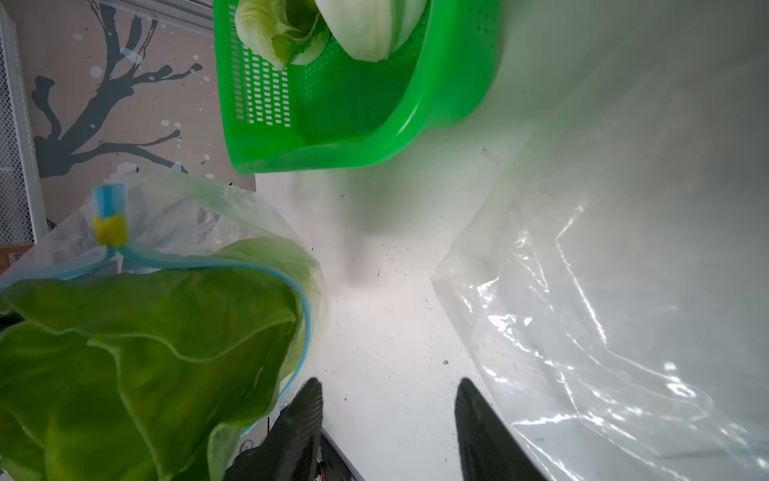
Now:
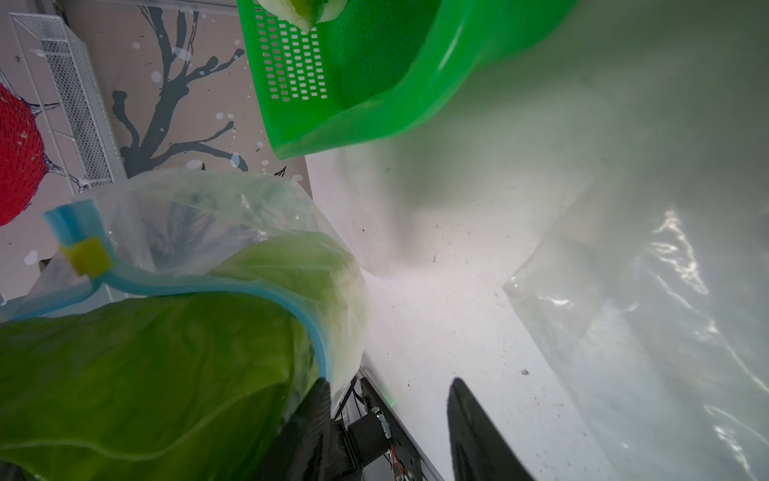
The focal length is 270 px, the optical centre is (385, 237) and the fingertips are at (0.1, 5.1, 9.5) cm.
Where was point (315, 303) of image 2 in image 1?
[303, 282]
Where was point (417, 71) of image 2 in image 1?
[387, 130]
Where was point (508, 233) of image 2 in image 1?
[436, 250]
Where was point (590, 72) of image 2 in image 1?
[503, 142]
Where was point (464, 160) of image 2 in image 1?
[407, 194]
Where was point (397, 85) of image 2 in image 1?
[372, 135]
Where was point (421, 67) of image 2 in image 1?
[390, 128]
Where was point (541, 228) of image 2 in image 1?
[452, 242]
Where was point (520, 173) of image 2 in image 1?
[447, 207]
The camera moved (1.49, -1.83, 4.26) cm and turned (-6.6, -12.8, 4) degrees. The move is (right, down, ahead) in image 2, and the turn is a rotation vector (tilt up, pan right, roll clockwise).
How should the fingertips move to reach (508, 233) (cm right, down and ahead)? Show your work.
Match in image 1: (436, 250)
Lens distortion: small
Without the rotation = (436, 250) rotated by (6.6, 12.8, -4) degrees = (502, 212)
Shift in y = 212 − 233 = -21 px
Pixels from centre = 212 − 237 = -25 px
Depth = (focal length × move down − pixels from centre × move ahead) / shift = (270 × (-1.83) − (-25) × 4.26) / (-21) = (-494.1 − (-106.5)) / (-21) = -387.6 / (-21) = 18.5 cm
Right of the camera = (x − centre x) × depth / focal length = (508 − 385) × 18.5 / 270 = 8.4 cm
Down from the camera = (y − centre y) × depth / focal length = (233 − 237) × 18.5 / 270 = -0.3 cm
Offset = (right, down, depth) − fingertips = (8.4, -0.3, 18.5) − (0.1, 5.1, 9.5) = (8.3, -5.4, 9.0) cm
If I closed now, would that point be between the fingertips? no
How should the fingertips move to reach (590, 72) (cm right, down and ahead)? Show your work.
Match in image 1: (503, 142)
Lens distortion: small
Without the rotation = (503, 142) rotated by (6.6, 12.8, -4) degrees = (584, 77)
Shift in x = 584 − 590 = -6 px, too small to triangulate
Depth ≈ 12.1 cm
Right of the camera ≈ 9.2 cm
Down from the camera ≈ -6.9 cm
Offset = (right, down, depth) − fingertips = (9.2, -6.9, 12.1) − (0.1, 5.1, 9.5) = (9.1, -12.0, 2.6) cm
If I closed now, would that point be between the fingertips? no
